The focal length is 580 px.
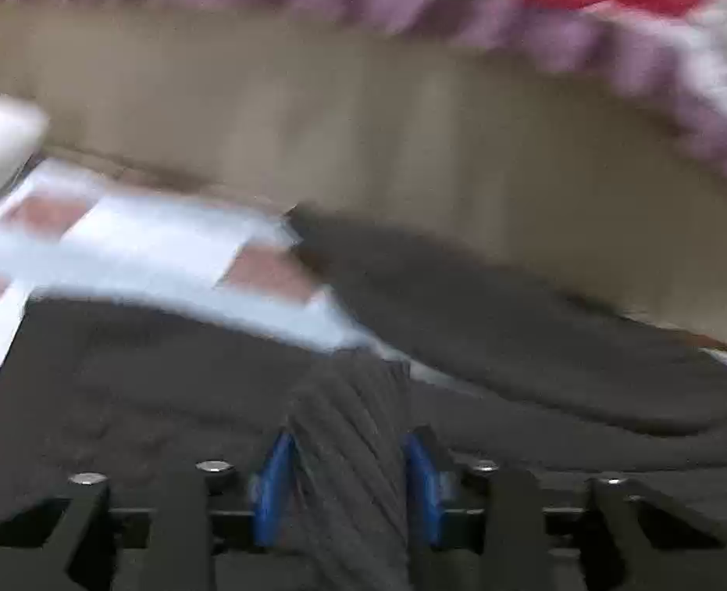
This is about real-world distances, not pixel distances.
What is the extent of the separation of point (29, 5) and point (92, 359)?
383mm

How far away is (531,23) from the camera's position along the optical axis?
37.1cm

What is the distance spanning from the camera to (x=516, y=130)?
435 millimetres

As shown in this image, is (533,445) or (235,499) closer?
(235,499)

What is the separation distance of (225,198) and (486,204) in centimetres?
22.5

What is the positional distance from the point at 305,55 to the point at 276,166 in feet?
0.334

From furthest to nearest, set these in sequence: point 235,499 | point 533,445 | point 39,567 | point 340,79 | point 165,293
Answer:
1. point 340,79
2. point 165,293
3. point 533,445
4. point 235,499
5. point 39,567

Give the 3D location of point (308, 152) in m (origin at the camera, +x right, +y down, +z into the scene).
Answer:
(-0.046, -0.121, 0.477)

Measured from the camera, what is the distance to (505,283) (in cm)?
42.9

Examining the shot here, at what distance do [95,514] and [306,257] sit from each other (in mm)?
370

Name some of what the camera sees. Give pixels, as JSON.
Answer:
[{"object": "dark grey cable-knit sweater", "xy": [608, 354]}]

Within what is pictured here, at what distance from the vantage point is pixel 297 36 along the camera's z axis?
1.402 feet

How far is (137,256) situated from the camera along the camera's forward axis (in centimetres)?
40.2

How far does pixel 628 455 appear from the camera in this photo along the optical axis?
0.308m

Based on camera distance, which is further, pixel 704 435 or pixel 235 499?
pixel 704 435

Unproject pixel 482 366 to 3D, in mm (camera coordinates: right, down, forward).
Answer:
(75, 44, 360)

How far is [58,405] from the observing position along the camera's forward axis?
0.273 meters

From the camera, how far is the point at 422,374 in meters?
0.364
